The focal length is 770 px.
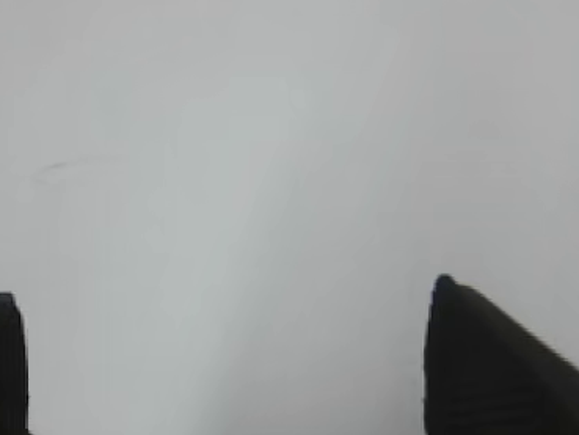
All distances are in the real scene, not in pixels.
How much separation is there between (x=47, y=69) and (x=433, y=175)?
20.2 centimetres

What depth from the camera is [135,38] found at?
0.401m

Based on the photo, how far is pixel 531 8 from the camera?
42.4cm

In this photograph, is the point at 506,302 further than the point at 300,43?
No

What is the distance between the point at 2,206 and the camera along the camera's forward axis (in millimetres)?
351

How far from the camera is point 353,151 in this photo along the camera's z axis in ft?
1.234

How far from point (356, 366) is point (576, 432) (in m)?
0.246

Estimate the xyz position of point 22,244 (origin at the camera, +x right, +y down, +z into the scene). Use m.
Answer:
(-0.121, 0.012, 0.343)

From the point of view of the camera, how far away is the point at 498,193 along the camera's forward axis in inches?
14.52

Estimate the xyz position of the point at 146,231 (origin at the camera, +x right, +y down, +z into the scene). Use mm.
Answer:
(-65, 7, 349)

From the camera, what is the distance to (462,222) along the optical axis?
361 millimetres

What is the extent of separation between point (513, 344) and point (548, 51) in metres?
0.346

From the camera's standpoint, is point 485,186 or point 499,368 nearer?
point 499,368

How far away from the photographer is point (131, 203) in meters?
0.356

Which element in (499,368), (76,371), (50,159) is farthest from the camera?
(50,159)

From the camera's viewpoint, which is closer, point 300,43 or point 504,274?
point 504,274

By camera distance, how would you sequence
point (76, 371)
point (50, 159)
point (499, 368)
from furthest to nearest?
point (50, 159) > point (76, 371) > point (499, 368)

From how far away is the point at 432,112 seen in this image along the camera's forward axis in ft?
1.276

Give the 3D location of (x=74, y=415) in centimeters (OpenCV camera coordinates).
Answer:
(-8.6, 7.9, 31.0)

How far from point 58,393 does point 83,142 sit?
0.122 m

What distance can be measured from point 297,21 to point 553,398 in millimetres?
349

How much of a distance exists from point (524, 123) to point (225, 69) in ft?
0.499

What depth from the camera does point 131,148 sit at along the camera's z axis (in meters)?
0.370
